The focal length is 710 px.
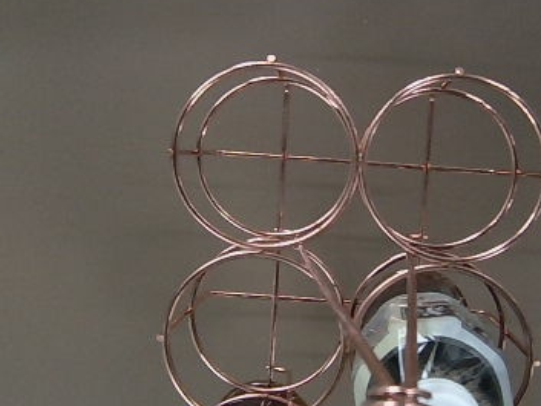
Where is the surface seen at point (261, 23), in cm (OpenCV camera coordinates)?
(-0.6, -12.8, 51.5)

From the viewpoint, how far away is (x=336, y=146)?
0.514 meters

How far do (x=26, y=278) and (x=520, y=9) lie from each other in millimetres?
407

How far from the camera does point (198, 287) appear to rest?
1.727ft

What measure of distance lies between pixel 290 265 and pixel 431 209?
0.111 m

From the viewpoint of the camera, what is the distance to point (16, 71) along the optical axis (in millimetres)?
530

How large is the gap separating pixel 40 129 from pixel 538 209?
0.362 metres

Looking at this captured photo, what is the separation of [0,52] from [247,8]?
7.12 inches

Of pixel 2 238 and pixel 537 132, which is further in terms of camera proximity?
pixel 2 238

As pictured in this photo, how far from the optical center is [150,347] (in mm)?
531

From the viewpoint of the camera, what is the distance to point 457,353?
296 millimetres

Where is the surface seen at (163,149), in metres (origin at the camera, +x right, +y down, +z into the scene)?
(-0.077, -0.039, 0.524)

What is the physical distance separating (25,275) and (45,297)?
0.022 metres

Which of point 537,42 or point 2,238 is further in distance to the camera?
point 2,238

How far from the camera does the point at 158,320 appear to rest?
530 mm

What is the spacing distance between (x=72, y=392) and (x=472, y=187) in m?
0.331

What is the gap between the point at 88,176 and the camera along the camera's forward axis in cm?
52.9

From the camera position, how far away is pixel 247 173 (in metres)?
0.520

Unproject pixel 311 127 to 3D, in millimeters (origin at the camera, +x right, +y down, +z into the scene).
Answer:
(30, -54, 515)

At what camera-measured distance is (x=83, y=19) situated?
0.525 meters
